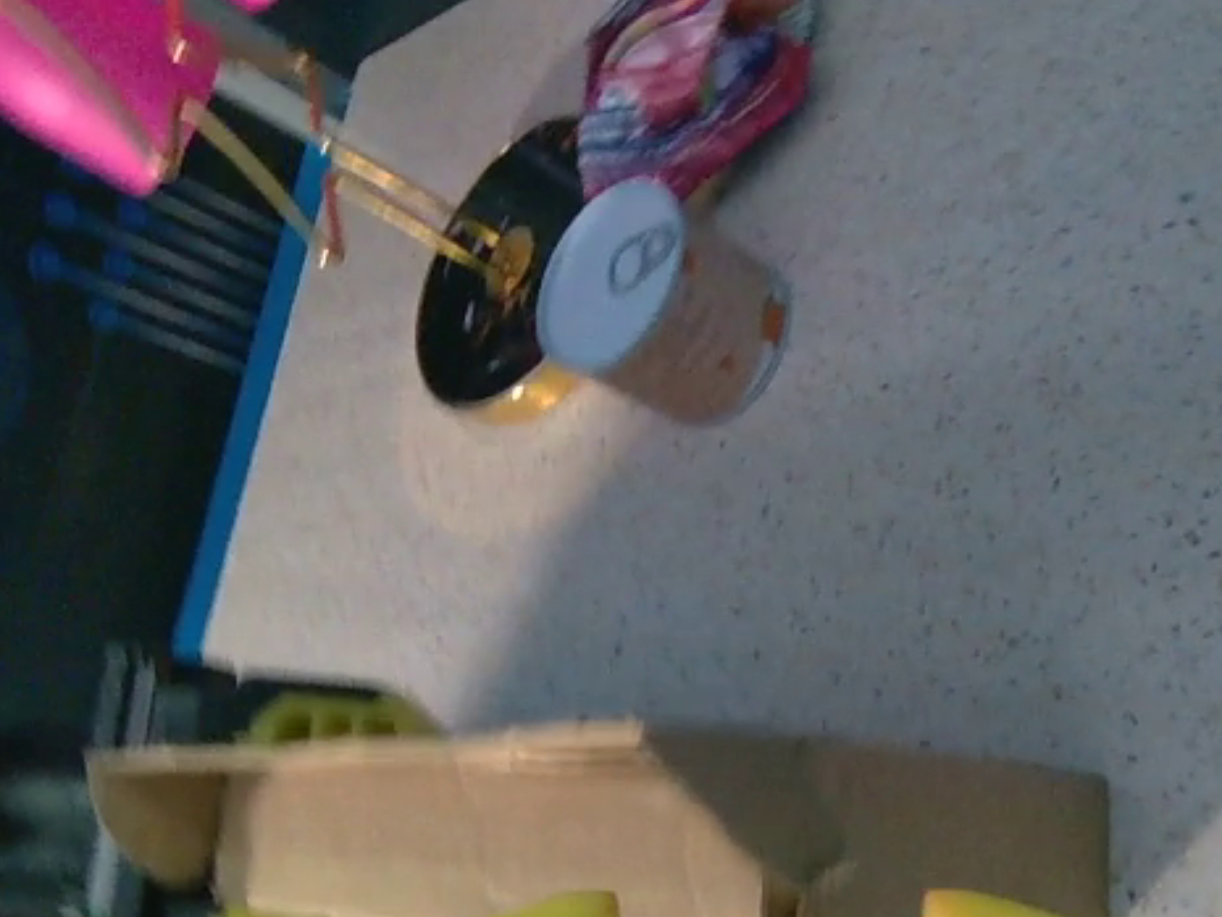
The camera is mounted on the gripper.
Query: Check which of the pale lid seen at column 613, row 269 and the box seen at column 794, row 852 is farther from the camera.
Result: It's the pale lid.
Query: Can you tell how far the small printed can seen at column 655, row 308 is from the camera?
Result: It's about 35.2 centimeters away.
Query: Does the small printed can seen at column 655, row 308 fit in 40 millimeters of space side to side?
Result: No.
